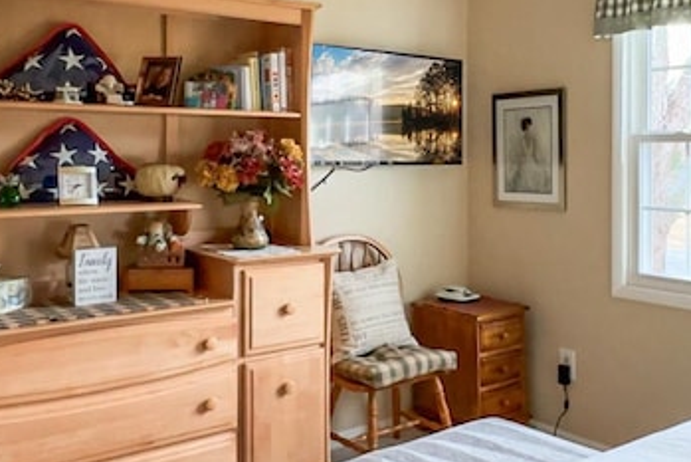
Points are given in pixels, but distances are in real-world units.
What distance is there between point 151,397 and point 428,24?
2299mm

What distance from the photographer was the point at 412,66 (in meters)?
3.83

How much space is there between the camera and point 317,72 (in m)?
3.50

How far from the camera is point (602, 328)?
347 centimetres

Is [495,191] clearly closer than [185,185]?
No

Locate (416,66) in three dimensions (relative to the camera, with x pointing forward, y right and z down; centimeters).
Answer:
(385, 35, -81)

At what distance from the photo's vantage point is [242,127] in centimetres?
334

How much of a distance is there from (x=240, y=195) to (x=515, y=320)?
4.85ft

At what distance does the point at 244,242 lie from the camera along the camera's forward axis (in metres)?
3.07

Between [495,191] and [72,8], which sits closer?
[72,8]

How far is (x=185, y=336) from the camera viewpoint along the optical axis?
2.75 meters

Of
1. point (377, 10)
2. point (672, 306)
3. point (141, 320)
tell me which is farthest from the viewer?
point (377, 10)

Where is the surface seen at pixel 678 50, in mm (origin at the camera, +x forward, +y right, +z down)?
(3203, 1389, -753)

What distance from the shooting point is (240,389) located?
290 centimetres

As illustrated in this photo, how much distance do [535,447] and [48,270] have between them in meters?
1.85

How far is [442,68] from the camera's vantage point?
13.0 ft

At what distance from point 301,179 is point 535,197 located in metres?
1.25

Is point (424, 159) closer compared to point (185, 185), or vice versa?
point (185, 185)

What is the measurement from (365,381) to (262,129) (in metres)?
1.13

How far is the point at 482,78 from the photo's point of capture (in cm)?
402

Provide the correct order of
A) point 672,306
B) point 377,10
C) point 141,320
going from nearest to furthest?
point 141,320, point 672,306, point 377,10

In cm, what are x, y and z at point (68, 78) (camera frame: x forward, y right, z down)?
(285, -97, -54)

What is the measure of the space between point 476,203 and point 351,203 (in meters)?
0.77
